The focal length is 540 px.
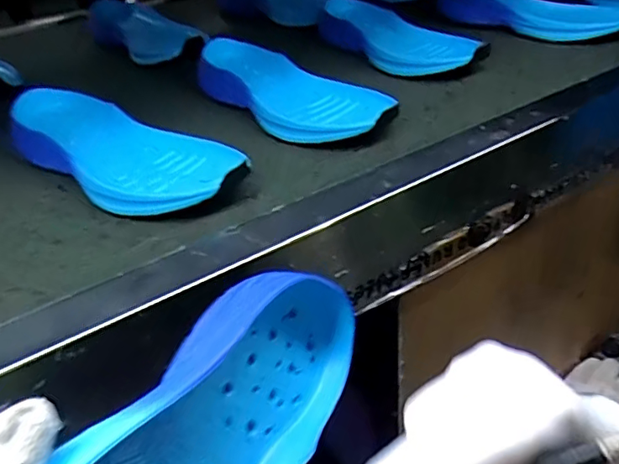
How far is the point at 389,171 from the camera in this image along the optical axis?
1.418ft

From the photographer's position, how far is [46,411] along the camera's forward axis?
0.614 feet

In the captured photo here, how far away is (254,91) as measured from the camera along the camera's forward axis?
0.53m

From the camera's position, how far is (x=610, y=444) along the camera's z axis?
18.2 centimetres

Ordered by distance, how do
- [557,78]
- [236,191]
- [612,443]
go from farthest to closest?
[557,78] → [236,191] → [612,443]

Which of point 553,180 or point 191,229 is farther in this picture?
point 553,180

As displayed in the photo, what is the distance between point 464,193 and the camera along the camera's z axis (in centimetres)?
46.4

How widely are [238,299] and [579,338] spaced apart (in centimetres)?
68.3

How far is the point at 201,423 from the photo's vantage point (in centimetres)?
23.6

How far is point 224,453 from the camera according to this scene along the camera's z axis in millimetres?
242

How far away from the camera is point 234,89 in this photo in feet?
1.81

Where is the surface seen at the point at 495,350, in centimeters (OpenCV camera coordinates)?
(9.0, 5.7, 25.5)

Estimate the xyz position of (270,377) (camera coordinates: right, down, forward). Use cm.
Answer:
(-2.0, 7.5, 27.6)

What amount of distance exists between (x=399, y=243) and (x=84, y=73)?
52.9 cm

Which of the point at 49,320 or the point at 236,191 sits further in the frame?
the point at 236,191

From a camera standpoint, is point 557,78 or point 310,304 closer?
point 310,304

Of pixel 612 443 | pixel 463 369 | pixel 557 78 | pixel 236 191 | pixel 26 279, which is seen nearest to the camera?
pixel 612 443

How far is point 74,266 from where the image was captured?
0.37 metres

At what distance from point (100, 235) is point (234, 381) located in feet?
0.66

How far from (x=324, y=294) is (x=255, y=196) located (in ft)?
0.51

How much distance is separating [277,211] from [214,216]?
4.9 centimetres

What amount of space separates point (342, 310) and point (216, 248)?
109 mm

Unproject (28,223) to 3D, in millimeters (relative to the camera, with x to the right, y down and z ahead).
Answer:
(-212, -6, 416)
